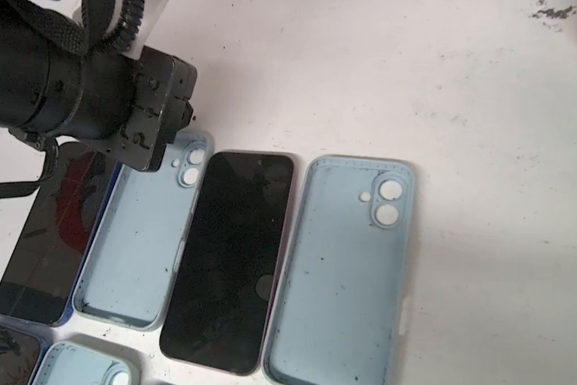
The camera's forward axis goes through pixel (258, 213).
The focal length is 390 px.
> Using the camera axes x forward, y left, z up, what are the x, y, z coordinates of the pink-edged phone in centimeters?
(27.1, 2.3, -2.9)
